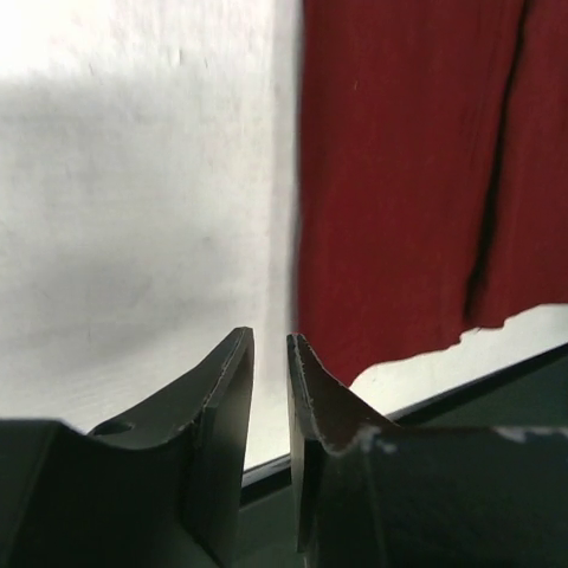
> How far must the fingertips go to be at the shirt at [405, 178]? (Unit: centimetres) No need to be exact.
about 10 cm
